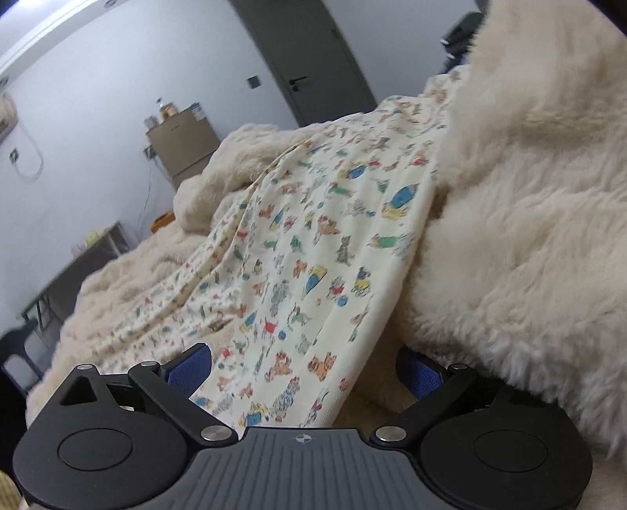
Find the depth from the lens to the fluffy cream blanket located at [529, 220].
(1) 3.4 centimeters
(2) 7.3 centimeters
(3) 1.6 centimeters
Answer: (2) 7.3 centimeters
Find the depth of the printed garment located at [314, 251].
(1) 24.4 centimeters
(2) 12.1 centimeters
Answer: (1) 24.4 centimeters
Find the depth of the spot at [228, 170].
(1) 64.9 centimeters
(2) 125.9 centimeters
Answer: (1) 64.9 centimeters
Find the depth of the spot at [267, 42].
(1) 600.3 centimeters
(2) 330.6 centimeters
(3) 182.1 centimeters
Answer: (3) 182.1 centimeters
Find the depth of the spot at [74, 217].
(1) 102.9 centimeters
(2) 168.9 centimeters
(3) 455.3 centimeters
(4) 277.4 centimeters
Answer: (2) 168.9 centimeters
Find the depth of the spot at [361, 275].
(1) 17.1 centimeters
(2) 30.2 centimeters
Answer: (1) 17.1 centimeters
